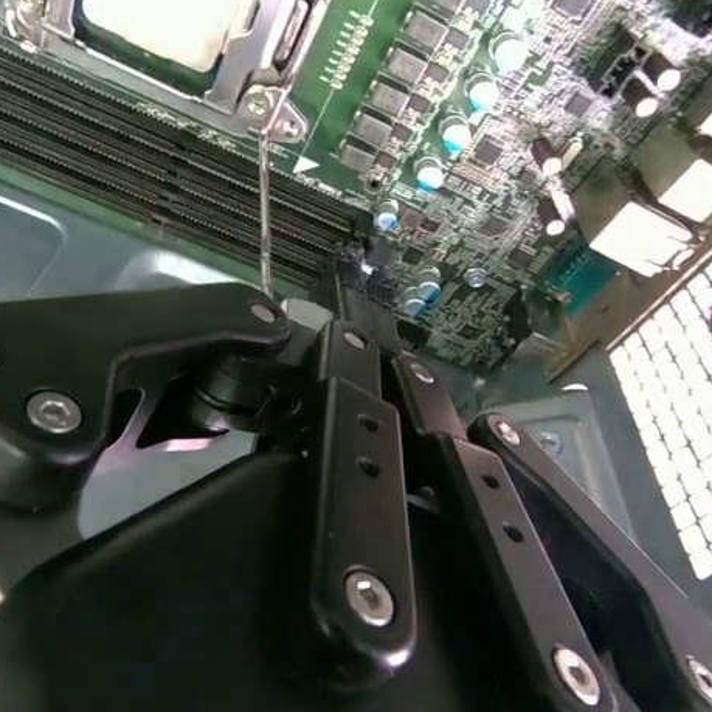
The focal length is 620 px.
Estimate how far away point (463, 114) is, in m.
0.18
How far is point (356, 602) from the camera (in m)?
0.06
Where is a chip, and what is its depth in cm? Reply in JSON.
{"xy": [388, 98], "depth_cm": 17.7}
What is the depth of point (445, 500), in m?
0.09
